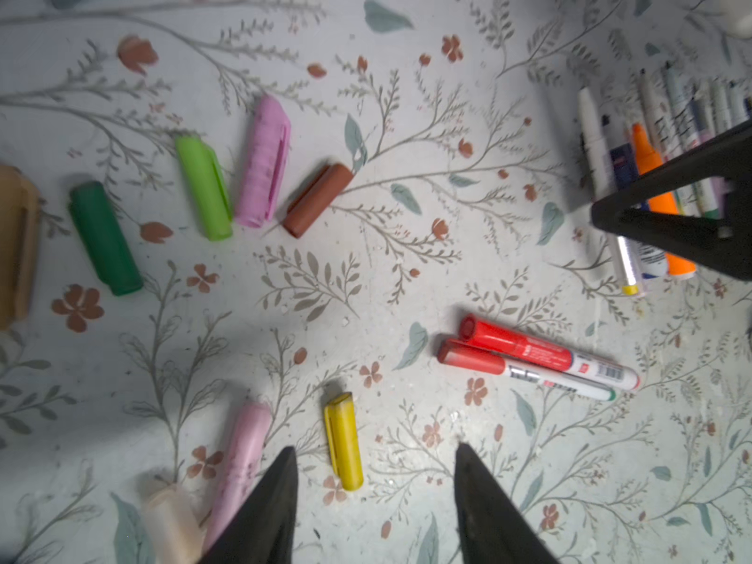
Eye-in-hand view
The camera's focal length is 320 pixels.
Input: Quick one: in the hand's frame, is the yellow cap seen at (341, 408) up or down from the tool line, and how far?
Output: 3.0 centimeters down.
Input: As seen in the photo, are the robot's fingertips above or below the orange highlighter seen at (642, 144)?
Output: Below.
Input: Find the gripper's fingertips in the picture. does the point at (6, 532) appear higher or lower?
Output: Lower.
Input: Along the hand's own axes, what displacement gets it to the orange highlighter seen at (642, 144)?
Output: 21.4 centimeters right / 6.7 centimeters up / 20.4 centimeters forward.
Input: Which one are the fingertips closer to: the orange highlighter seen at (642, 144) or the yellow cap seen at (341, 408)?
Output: The yellow cap.
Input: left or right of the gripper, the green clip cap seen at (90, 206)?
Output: Left.
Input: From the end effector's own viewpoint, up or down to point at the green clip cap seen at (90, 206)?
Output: Up.
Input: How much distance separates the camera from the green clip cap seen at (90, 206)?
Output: 12.2 centimeters.
